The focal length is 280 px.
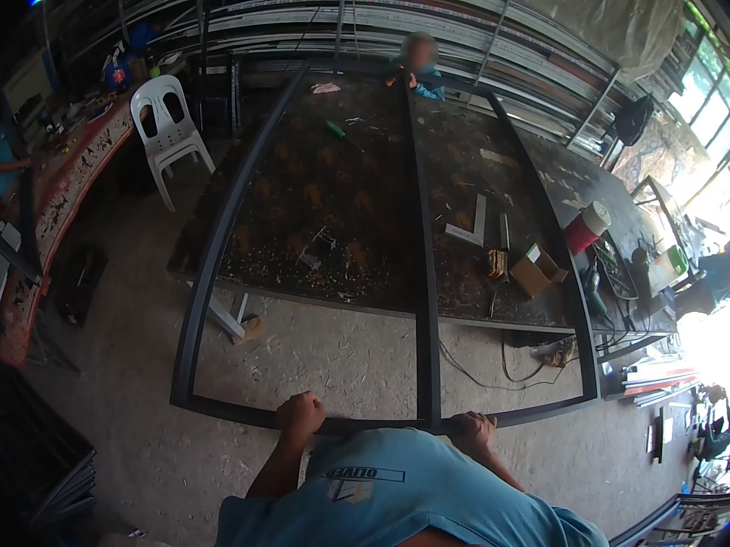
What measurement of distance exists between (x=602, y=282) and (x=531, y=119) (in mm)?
1695

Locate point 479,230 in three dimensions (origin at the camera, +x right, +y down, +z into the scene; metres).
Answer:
(0.366, -0.138, 0.846)

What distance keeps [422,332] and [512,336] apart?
1.133 meters

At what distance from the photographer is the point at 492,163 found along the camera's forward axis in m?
1.052

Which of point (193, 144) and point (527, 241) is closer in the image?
point (527, 241)

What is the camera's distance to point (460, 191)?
3.037 ft

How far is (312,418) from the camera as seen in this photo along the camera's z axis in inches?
18.84

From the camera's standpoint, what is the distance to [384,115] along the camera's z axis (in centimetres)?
109.0

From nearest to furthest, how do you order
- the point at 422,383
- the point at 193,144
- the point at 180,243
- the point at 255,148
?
the point at 422,383
the point at 180,243
the point at 255,148
the point at 193,144

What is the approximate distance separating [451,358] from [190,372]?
123.7 centimetres

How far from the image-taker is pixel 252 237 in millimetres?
728

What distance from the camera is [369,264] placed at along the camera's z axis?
2.424 feet

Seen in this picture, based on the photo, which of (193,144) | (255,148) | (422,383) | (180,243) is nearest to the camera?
(422,383)

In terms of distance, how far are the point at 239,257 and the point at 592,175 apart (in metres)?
1.842

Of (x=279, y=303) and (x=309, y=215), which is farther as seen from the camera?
(x=279, y=303)

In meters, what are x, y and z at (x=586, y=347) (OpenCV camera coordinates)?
(0.705, 0.242, 0.671)

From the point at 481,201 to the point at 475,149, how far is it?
1.080 ft

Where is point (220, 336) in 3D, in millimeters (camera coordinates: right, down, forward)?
(-732, 320, 1266)

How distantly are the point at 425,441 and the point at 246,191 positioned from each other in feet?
2.658

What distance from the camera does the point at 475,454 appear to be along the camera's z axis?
0.460m

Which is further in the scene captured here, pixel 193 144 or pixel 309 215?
pixel 193 144

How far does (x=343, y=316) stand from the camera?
56.36 inches

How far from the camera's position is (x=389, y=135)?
3.369 ft
